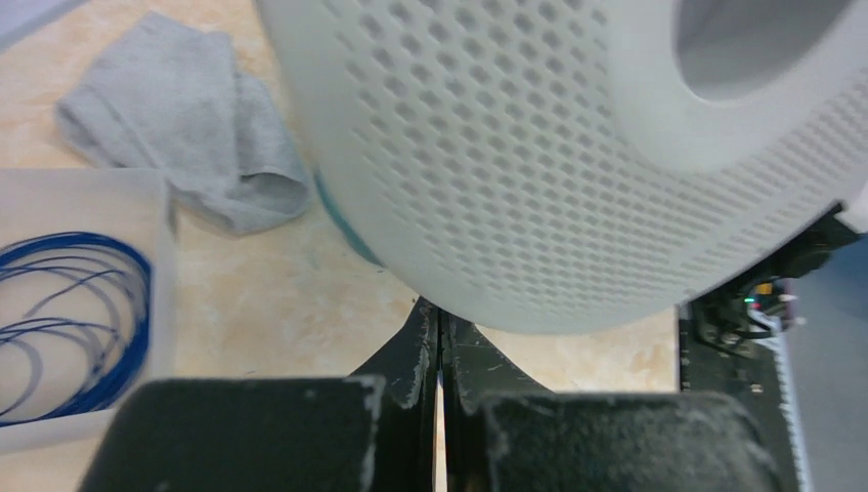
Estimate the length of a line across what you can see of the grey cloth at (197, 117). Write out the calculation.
True span: about 22.3 cm
Edges: (92, 65), (304, 170)
Span in the image = sqrt((304 - 92)^2 + (170 - 65)^2) = 237 px
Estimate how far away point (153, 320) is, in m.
0.269
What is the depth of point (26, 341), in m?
0.286
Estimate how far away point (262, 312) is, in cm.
34.7
